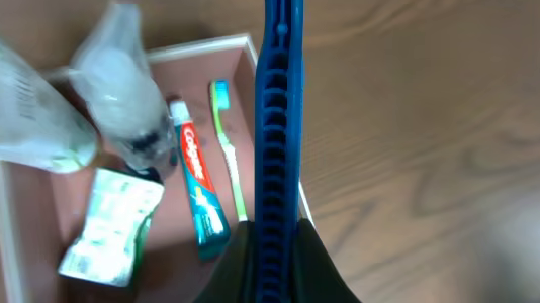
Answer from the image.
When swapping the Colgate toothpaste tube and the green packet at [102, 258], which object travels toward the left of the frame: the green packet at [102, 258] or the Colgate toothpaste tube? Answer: The Colgate toothpaste tube
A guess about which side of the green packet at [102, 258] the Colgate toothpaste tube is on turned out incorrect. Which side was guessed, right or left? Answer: Left
